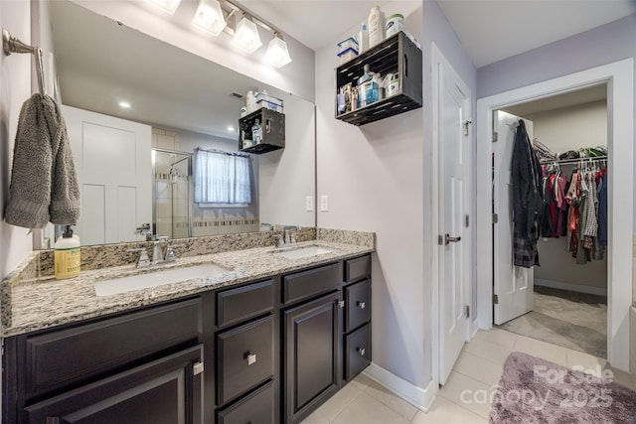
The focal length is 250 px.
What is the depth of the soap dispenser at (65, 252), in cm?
102.7
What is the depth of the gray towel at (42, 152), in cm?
72.4
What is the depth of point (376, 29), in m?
1.425
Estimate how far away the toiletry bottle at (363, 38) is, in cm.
149.3
